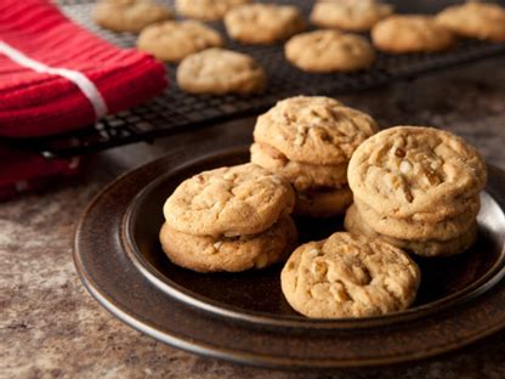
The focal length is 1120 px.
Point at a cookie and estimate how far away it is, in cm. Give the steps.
Position in the image: (349, 277)
Edges: (282, 278), (419, 277)
Apparent size = √((419 − 282)² + (278 − 277)²) = 137 px
True size ≈ 6.3 cm
Depth = focal length × true size ÷ apparent size = 1120 × 6.3 ÷ 137 = 51.5 cm
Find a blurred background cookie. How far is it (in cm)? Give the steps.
Position in the image: (329, 51)
Edges: (284, 50), (374, 54)
Apparent size = √((374 − 284)² + (54 − 50)²) = 90 px
True size ≈ 6.8 cm
Depth = focal length × true size ÷ apparent size = 1120 × 6.8 ÷ 90 = 84.6 cm
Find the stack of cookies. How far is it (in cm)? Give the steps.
Position in the image: (416, 190)
Edges: (349, 168), (478, 210)
Apparent size = √((478 − 349)² + (210 − 168)²) = 136 px
True size ≈ 6.6 cm
Depth = focal length × true size ÷ apparent size = 1120 × 6.6 ÷ 136 = 54.4 cm
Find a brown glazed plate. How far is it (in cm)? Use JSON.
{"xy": [260, 304], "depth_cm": 53.2}
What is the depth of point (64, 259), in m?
0.62
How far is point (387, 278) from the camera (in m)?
0.51
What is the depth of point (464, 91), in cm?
91.3
